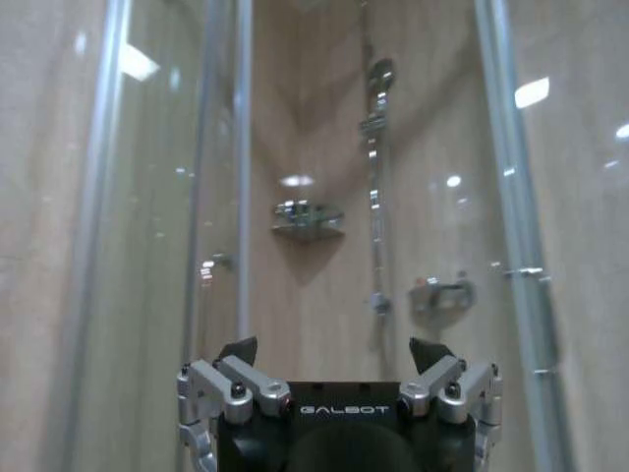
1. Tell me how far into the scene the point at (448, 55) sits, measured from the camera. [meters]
around 1.226 m
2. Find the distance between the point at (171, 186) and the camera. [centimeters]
around 91.9 cm
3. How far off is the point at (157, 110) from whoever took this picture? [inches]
around 36.0 in
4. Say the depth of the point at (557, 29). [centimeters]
around 104.0 cm
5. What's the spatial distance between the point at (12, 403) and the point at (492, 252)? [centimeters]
around 125.0 cm
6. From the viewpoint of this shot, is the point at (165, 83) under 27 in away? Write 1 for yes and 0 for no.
0
